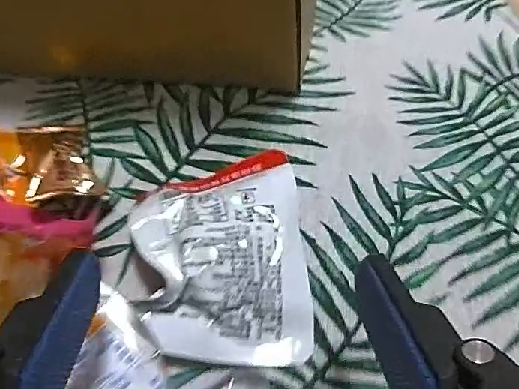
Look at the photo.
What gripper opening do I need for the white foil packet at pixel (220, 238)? 0.052 m
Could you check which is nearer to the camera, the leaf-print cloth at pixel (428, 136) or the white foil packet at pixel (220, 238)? the white foil packet
